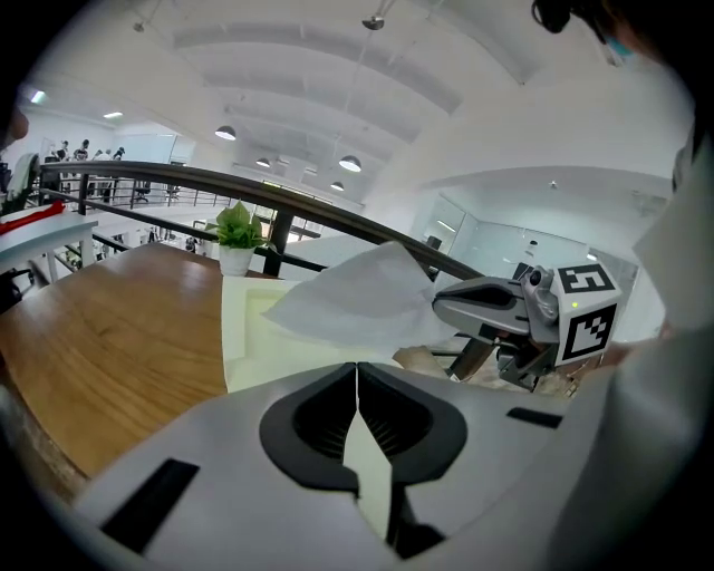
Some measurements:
point column 315, row 153 vs point column 245, row 367 closest:
Point column 245, row 367.
point column 421, row 229 depth value:
3.3 meters.
which nearer point column 438, row 196 or point column 277, row 231:
Point column 277, row 231.
Distance (point column 421, row 229, point column 315, row 153):
4.1 meters.
closer one (point column 227, row 183, point column 344, row 141):
Point column 227, row 183.
point column 344, row 141 → point column 245, row 367 length:
5.0 meters.
